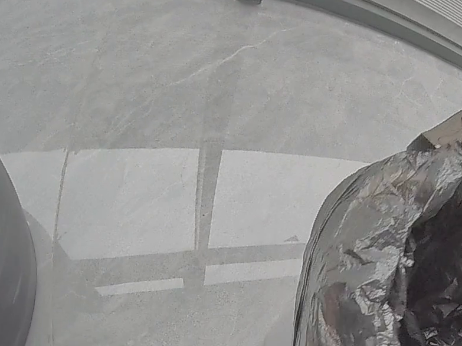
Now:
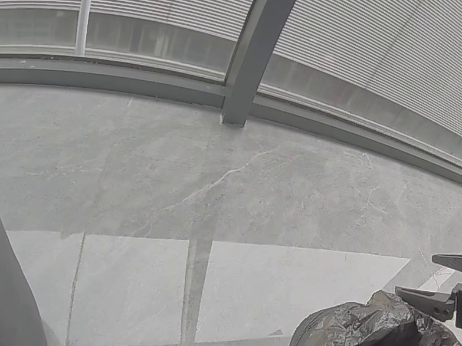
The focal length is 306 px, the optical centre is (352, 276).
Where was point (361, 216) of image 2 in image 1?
[393, 105]
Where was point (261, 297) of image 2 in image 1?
[278, 181]
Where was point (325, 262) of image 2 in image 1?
[353, 149]
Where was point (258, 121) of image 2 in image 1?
out of view
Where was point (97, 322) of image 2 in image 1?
[89, 210]
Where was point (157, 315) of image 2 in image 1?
[158, 199]
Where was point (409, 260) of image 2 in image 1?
hidden
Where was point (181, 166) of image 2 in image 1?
[188, 42]
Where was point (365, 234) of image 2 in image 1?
[397, 124]
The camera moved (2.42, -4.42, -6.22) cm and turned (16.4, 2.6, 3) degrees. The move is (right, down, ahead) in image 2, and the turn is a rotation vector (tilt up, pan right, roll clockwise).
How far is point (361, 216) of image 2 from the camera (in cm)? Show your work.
Same point in image 1: (393, 105)
Lens distortion: too large to triangulate
Depth by eye ≈ 84.0 cm
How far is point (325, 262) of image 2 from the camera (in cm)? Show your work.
Same point in image 1: (353, 149)
Lens distortion: too large to triangulate
Depth by eye ≈ 66.3 cm
